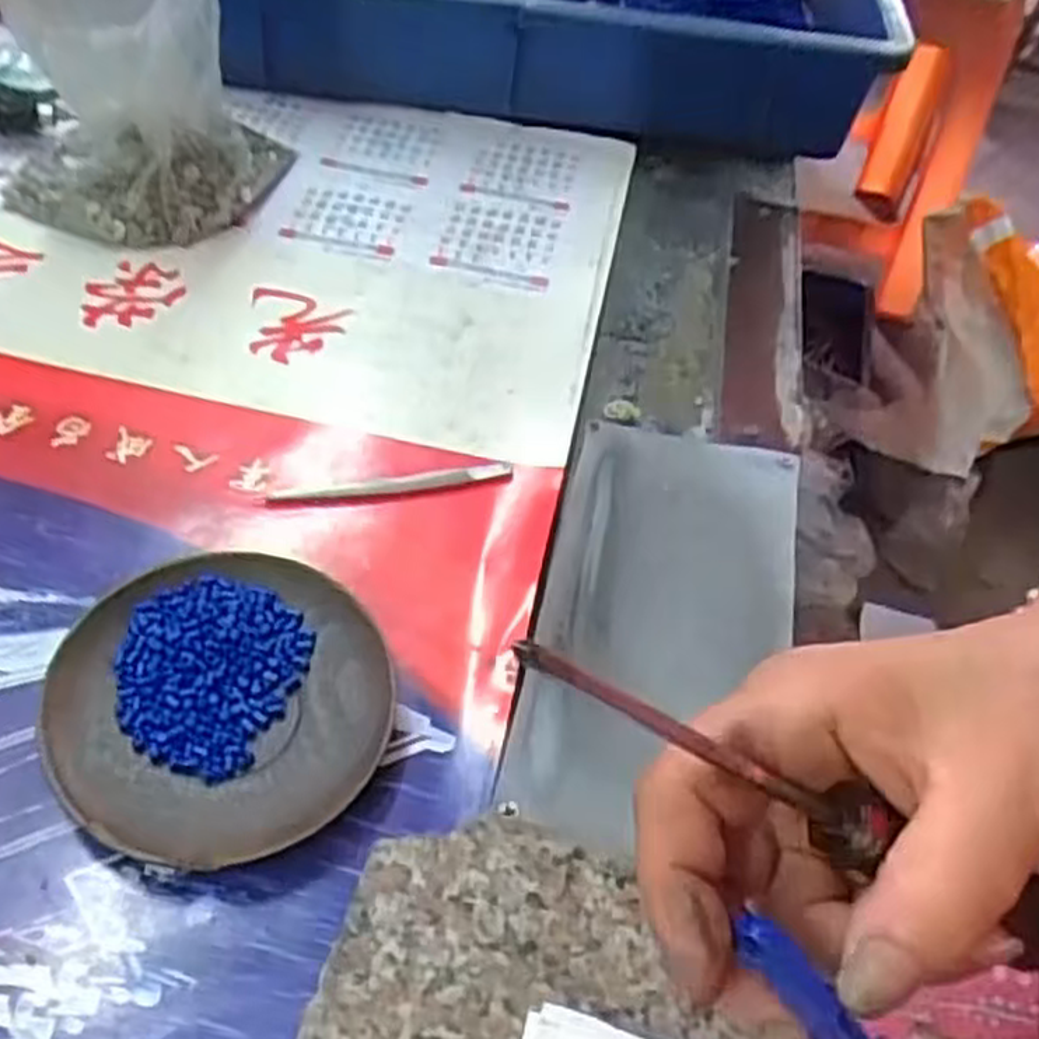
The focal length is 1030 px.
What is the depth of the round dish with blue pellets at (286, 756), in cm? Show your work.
Edge pixels: (38, 710), (395, 710)
Physical size: about 12.2 cm
Size in the image = 395 - 38 = 357 px
Distance = focal length * physical size / size in the image = 1030 * 12.2 / 357 = 35.2 cm
